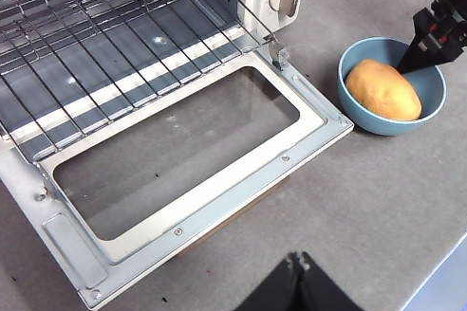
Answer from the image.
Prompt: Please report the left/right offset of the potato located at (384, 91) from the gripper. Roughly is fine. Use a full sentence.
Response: Lining my fingers up with the potato located at (384, 91) takes a sideways move of 9 cm right.

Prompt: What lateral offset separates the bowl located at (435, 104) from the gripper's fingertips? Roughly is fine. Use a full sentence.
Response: The lateral offset of the bowl located at (435, 104) from the gripper fingertips is 15 cm right.

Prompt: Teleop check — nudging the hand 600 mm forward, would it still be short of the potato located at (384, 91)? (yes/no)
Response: No

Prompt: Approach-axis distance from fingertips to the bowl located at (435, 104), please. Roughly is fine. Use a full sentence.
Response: The approach-axis offset between the TCP and the bowl located at (435, 104) is 36 cm.

